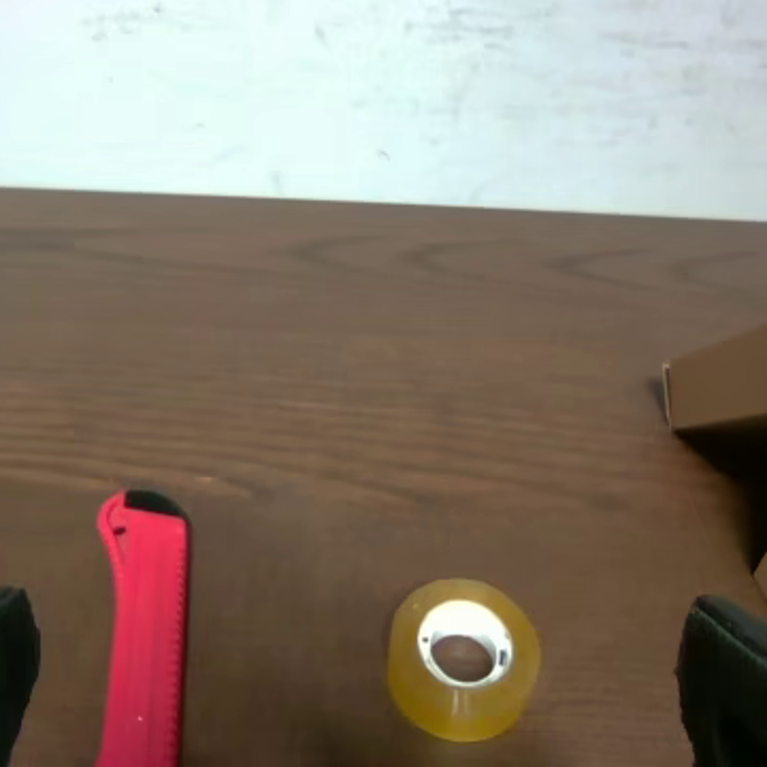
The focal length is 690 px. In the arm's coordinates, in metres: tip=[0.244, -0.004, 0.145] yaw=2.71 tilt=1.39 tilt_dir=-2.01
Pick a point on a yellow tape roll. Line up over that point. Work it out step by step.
Yellow tape roll: pixel (463, 706)
Where the gripper would land: below the picture
Error right in the picture ≈ 0.045 m
Error up in the picture ≈ 0.067 m
Picture right, in the arm's axes = (cos(yaw), sin(yaw)) = (cos(2.71), sin(2.71)) = (-0.908, 0.418)
Picture up, in the arm's axes = (-sin(yaw), cos(yaw)) = (-0.418, -0.908)
Move = error right * picture right + error up * picture up = 0.045 * (-0.908, 0.418) + 0.067 * (-0.418, -0.908) = (-0.069, -0.042) m
Target = tip + move = (0.244, -0.004) + (-0.069, -0.042) = (0.175, -0.046) m
Distance to move = sqrt((-0.069)^2 + (-0.042)^2) = 0.081 m
Lined up before the move (within 0.02 m)? 0.081 >= 0.02, so no
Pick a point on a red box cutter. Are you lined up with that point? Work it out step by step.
Red box cutter: pixel (141, 523)
Where the gripper would land: below the picture
Error right in the picture ≈ -0.081 m
Error up in the picture ≈ 0.141 m
Picture right, in the arm's axes = (cos(yaw), sin(yaw)) = (cos(2.71), sin(2.71)) = (-0.908, 0.418)
Picture up, in the arm's axes = (-sin(yaw), cos(yaw)) = (-0.418, -0.908)
Move = error right * picture right + error up * picture up = -0.081 * (-0.908, 0.418) + 0.141 * (-0.418, -0.908) = (0.015, -0.162) m
Target = tip + move = (0.244, -0.004) + (0.015, -0.162) = (0.259, -0.166) m
Distance to move = sqrt(0.015^2 + (-0.162)^2) = 0.163 m
Lined up (within 0.02 m)? 0.163 >= 0.02, so no
